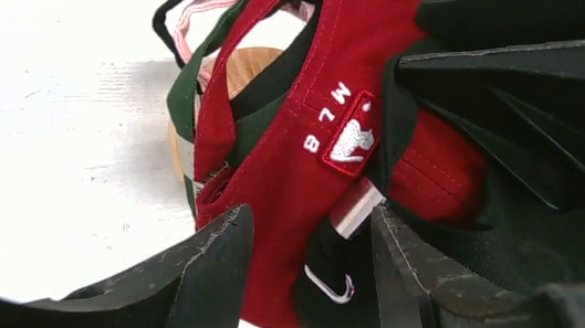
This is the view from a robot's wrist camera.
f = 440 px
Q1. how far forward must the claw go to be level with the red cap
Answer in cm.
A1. about 2.1 centimetres

